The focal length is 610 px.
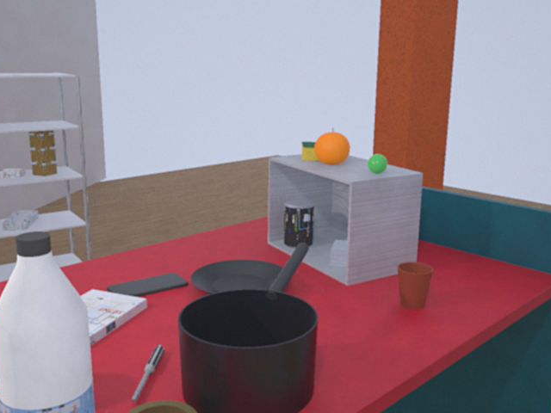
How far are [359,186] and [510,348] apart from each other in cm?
60.4

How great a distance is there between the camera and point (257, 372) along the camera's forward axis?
784mm

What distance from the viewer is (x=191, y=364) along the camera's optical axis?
0.817 meters

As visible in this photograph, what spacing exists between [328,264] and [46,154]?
1.725 metres

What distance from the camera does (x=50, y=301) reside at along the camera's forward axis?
56.4 cm

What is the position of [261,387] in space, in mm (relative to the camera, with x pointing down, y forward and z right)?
(237, 791, -18)

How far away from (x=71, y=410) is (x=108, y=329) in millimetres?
486

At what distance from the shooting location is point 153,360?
3.099ft

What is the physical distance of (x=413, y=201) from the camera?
1.339 m

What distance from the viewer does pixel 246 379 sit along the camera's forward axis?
78.5cm

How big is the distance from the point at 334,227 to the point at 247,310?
0.712 meters

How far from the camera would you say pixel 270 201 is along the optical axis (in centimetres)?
153.6

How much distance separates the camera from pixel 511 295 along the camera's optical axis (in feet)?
4.089

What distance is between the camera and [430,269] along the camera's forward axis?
3.882ft

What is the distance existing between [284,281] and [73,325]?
46.5 cm

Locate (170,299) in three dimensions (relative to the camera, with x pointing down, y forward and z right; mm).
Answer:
(186, 1209, -208)

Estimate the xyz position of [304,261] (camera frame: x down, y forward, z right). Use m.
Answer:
(0.131, 1.428, 0.068)

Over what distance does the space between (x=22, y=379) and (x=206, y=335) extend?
409 millimetres
